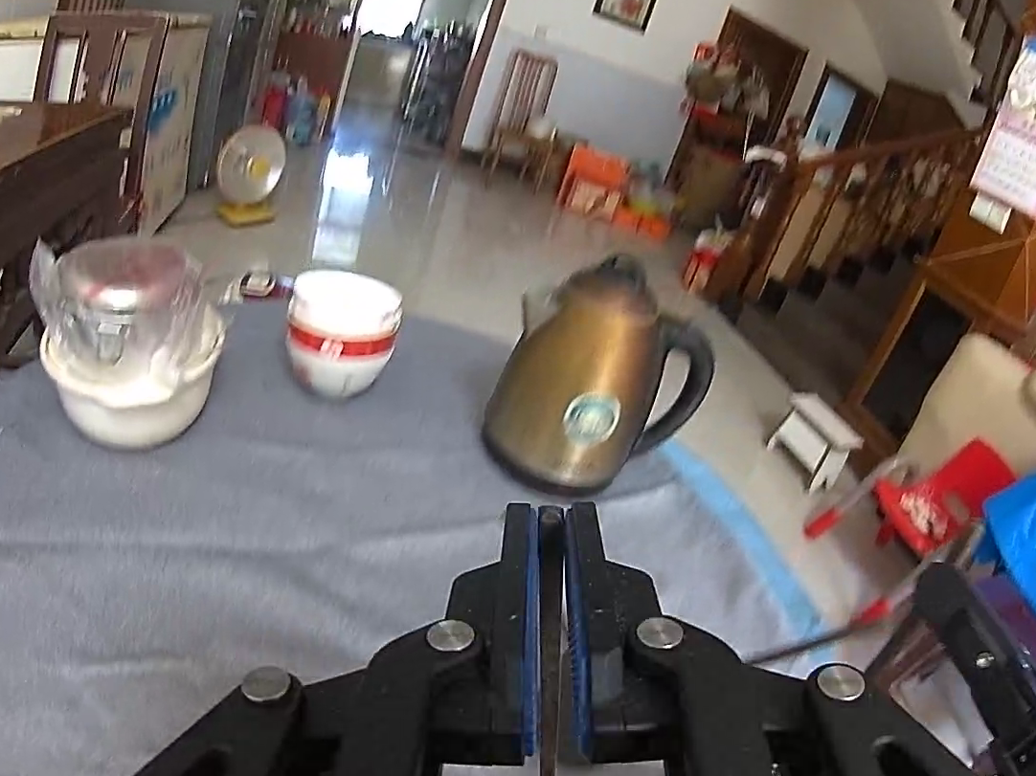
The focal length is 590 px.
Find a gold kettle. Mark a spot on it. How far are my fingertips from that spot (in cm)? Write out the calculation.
Where the fingertips would meet: pixel (539, 522), depth ≈ 13.1 cm
Gold kettle: pixel (591, 383), depth ≈ 53.6 cm
Ahead = object depth - fingertip depth = 53.6 - 13.1 = 40.5 cm
Right of the fingertips ≈ 4.7 cm
Down from the fingertips ≈ -2.2 cm
Total distance = sqrt(ahead^2 + right^2 + down^2) = sqrt(40.5^2 + 4.7^2 + (-2.2)^2) = 40.8 cm
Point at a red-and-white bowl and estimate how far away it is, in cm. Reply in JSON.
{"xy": [342, 335], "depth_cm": 54.1}
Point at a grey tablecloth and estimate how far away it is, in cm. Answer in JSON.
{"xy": [160, 574], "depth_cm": 35.1}
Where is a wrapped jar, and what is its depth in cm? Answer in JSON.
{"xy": [131, 364], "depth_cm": 38.7}
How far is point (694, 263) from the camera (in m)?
3.47
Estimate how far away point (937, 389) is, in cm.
164.6
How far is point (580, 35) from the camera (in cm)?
414.1
